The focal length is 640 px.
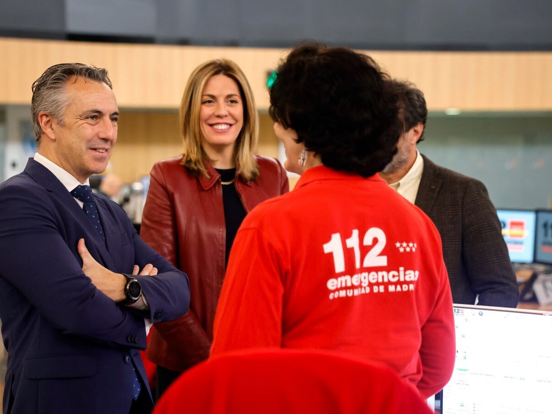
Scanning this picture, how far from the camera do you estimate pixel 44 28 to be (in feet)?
25.2

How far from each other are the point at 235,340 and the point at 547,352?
2.43 ft

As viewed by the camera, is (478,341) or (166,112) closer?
(478,341)

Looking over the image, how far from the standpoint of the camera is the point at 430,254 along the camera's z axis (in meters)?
1.16

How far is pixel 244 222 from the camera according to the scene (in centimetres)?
107

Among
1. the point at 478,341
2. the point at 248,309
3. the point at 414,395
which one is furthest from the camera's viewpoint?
the point at 478,341

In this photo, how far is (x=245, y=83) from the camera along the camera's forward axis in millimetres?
2252

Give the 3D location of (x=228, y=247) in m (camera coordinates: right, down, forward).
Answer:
(-0.15, 0.13, 2.08)

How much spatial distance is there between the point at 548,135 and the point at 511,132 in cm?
53

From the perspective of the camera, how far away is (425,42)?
27.9ft

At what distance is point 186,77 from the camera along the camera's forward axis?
7.94 metres

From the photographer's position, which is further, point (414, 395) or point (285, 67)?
point (285, 67)

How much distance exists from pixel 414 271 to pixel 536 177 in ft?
29.3

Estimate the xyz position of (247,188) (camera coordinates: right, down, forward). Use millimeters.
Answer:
(-98, -64, 2168)

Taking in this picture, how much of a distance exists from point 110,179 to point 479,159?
5.42m

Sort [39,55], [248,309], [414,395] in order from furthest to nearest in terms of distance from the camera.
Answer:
[39,55] > [248,309] > [414,395]

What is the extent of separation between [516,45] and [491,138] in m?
1.36

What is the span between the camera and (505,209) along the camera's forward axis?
194 inches

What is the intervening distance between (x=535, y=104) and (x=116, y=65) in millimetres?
5443

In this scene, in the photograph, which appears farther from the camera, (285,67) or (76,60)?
(76,60)

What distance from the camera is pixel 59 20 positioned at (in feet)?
25.3

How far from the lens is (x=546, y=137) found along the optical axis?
30.5 feet

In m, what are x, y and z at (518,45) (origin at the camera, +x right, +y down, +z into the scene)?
(3.25, -2.17, 8.60)
